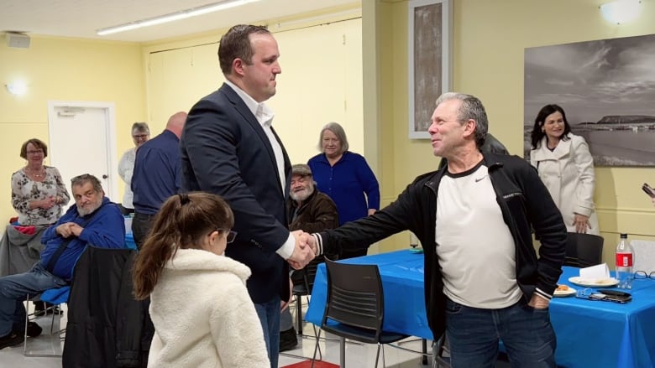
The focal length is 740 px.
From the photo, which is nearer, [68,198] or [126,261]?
[126,261]

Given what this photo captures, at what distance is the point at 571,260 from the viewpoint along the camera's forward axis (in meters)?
4.52

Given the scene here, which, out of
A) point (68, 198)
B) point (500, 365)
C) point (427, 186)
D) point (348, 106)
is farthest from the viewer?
point (348, 106)

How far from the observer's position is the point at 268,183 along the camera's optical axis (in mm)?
2199

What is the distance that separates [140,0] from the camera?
7.93 metres

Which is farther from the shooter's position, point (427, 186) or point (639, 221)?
point (639, 221)

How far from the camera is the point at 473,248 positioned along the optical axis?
253 cm

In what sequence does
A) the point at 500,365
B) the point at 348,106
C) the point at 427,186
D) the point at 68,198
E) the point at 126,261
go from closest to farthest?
the point at 427,186 < the point at 500,365 < the point at 126,261 < the point at 68,198 < the point at 348,106

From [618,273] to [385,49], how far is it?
343cm

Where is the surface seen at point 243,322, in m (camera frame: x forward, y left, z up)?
(1.90, 0.21, -0.36)

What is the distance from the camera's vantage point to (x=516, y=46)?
5.73 m

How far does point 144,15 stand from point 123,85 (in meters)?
2.84

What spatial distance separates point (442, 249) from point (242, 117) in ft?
2.93

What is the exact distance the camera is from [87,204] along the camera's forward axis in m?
5.14

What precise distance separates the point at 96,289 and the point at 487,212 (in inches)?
114

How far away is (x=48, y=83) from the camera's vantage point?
10.7m

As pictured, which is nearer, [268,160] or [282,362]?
[268,160]

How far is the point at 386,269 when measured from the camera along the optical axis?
4168mm

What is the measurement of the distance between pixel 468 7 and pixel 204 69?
17.6 feet

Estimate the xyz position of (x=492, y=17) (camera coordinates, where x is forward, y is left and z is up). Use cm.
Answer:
(588, -131, 133)

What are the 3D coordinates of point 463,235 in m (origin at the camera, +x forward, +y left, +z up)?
(2.54, -0.47, -0.18)

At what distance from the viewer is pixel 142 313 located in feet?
14.3

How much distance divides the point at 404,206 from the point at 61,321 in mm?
4545
